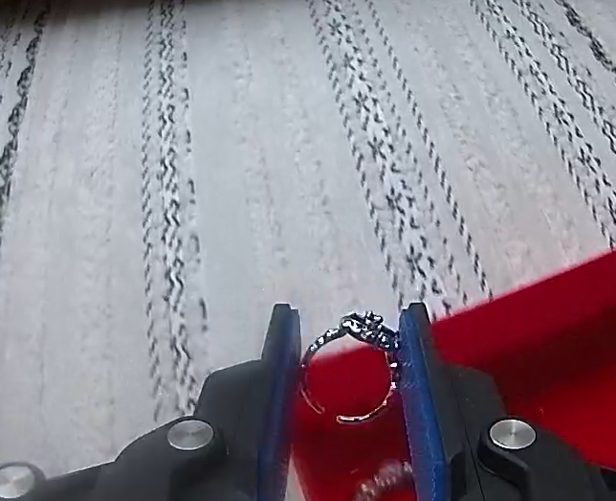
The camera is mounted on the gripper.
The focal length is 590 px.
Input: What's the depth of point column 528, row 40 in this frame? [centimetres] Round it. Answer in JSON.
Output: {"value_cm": 33}
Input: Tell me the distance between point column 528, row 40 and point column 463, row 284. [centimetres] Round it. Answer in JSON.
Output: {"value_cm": 18}
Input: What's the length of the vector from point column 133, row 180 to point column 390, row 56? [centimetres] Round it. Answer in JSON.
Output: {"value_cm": 16}
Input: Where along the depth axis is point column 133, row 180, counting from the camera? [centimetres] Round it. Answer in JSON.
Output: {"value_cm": 29}
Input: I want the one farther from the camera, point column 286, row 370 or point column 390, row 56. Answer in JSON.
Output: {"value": "point column 390, row 56"}
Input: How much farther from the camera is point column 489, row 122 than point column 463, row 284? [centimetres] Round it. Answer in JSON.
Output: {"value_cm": 5}
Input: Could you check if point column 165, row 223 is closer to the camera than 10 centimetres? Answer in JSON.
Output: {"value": false}
